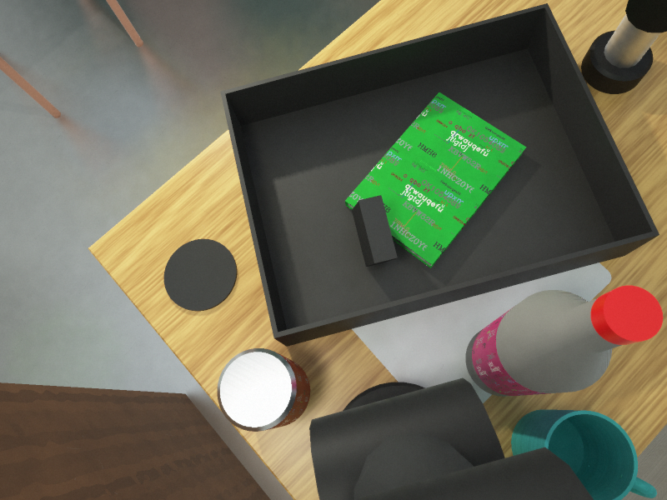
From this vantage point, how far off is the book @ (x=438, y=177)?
approximately 0.607 m

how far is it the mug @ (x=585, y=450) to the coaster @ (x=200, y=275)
approximately 0.461 m

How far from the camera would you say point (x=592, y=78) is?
approximately 0.632 m

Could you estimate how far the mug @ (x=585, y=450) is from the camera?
approximately 0.517 m

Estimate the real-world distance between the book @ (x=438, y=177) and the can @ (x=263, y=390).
approximately 0.321 m

